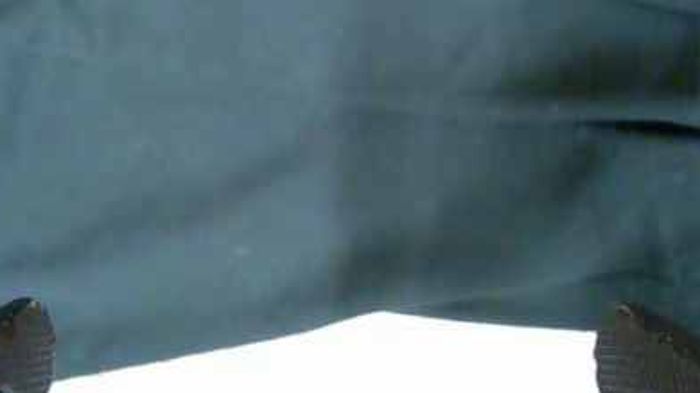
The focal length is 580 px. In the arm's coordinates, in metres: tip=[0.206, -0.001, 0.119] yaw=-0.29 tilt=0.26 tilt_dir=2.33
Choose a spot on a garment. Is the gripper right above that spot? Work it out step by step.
Garment: pixel (239, 70)
Spot straight below the gripper: (404, 111)
Error right in the picture ≈ -0.065 m
Error up in the picture ≈ 0.012 m
Picture right, in the arm's axes = (cos(yaw), sin(yaw)) = (cos(-0.29), sin(-0.29)) = (0.958, -0.286)
Picture up, in the arm's axes = (-sin(yaw), cos(yaw)) = (0.286, 0.958)
Move = error right × picture right + error up × picture up = -0.065 × (0.958, -0.286) + 0.012 × (0.286, 0.958) = (-0.059, 0.030) m
Goal = tip + move = (0.206, -0.001) + (-0.059, 0.030) = (0.147, 0.029) m
Distance to move = √((-0.059)² + 0.030²) = 0.066 m
Lined up (within 0.02 m)? 0.066 ≥ 0.02, so no
